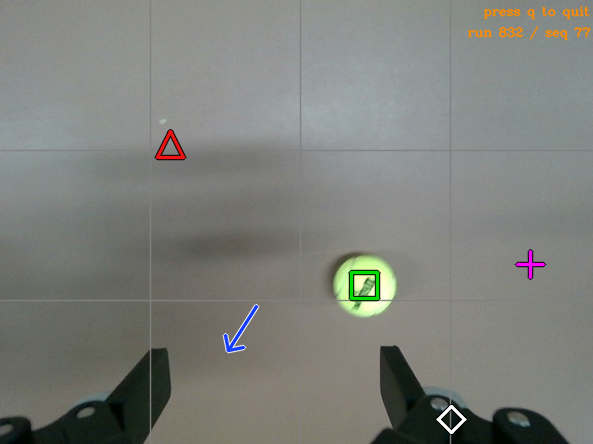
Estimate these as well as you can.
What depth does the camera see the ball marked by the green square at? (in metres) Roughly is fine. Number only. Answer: 0.38
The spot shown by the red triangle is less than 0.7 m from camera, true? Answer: yes
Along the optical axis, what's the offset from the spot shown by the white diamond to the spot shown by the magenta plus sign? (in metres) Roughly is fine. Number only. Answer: 0.35
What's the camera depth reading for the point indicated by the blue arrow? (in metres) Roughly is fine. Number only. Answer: 0.46
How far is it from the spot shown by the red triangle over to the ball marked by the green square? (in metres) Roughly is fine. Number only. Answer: 0.26
